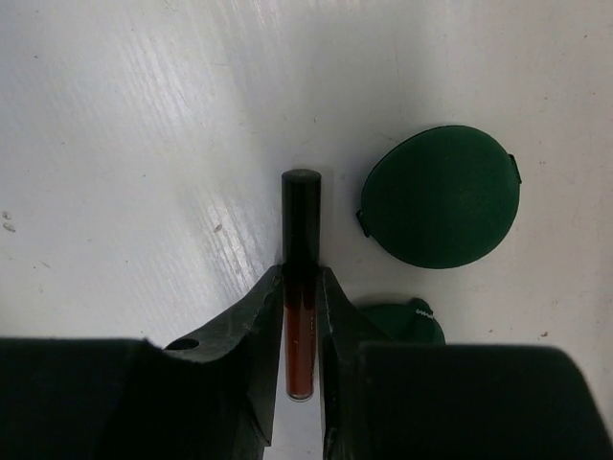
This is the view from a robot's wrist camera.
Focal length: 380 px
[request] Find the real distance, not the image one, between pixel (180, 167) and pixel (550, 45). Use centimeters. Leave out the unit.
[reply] 12.3
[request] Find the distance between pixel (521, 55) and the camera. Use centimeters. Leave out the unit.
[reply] 11.0
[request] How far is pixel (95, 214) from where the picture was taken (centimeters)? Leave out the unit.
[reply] 14.1
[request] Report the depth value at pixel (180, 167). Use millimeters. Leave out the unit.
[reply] 131
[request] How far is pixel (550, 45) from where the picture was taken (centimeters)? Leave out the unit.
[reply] 10.9
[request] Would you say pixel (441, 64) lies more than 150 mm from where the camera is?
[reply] no
